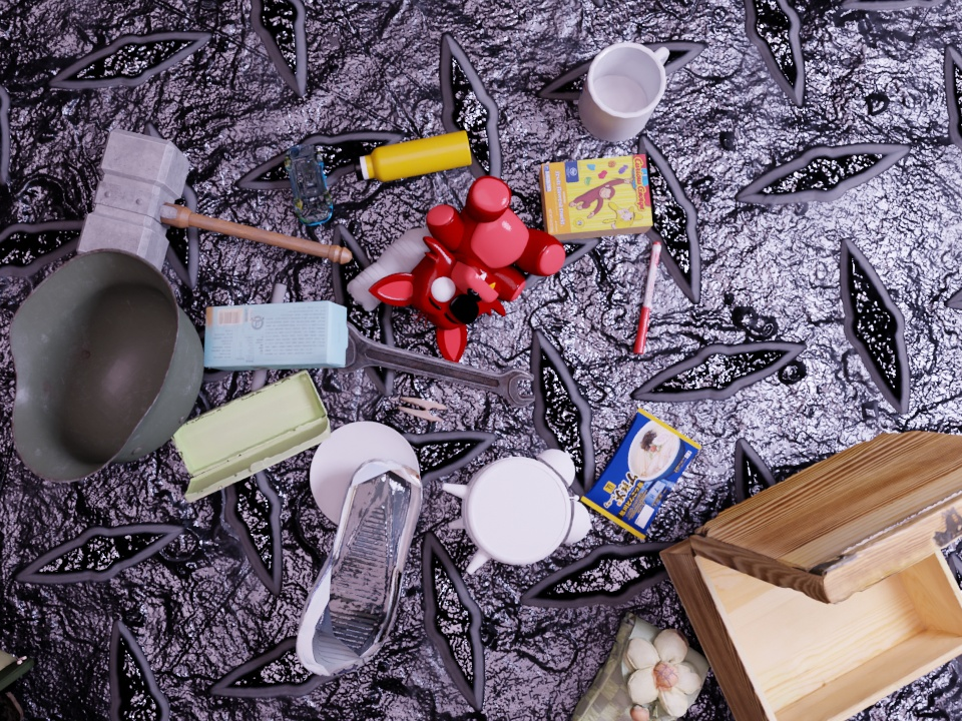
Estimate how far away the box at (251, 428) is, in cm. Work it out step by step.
Edges: (184, 464), (321, 401)
Real size ≈ 18.1 cm
Apparent size = √((321 - 184)² + (464 - 401)²) = 151 px
Focal length ≈ 920 px
Depth = focal length · real size / apparent size = 920 · 18.1 / 151 = 110.3 cm
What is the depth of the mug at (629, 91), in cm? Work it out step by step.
Edges: (623, 41), (623, 140)
Real size ≈ 12.0 cm
Apparent size = 140 - 41 = 99 px
Depth = focal length · real size / apparent size = 920 · 12.0 / 99 = 111.5 cm
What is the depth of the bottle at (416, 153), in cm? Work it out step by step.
Edges: (359, 168), (470, 146)
Real size ≈ 14.0 cm
Apparent size = √((470 - 359)² + (168 - 146)²) = 113 px
Depth = focal length · real size / apparent size = 920 · 14.0 / 113 = 114.0 cm
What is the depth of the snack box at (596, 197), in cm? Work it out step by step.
Edges: (542, 202), (649, 192)
Real size ≈ 13.3 cm
Apparent size = √((649 - 542)² + (202 - 192)²) = 107 px
Depth = focal length · real size / apparent size = 920 · 13.3 / 107 = 114.4 cm
